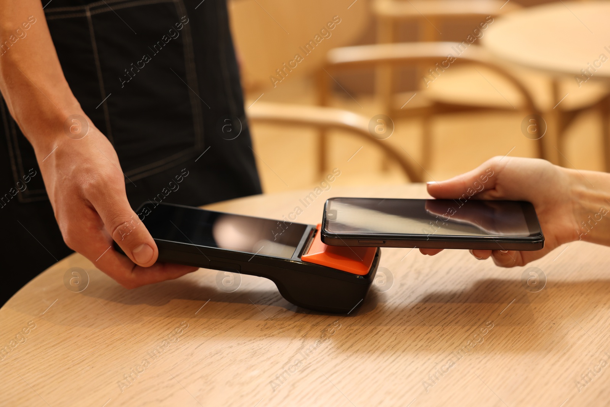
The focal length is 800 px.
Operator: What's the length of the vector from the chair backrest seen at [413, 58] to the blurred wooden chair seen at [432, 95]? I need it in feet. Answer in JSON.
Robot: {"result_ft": 0.7}
